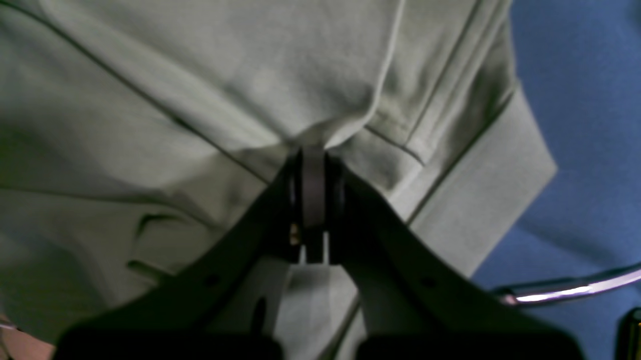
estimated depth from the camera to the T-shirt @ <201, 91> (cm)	11.2
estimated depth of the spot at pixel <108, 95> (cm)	11.2
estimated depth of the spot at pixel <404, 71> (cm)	10.8
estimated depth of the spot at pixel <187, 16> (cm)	10.6
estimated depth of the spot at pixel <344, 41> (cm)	10.8
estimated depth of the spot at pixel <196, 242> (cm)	11.4
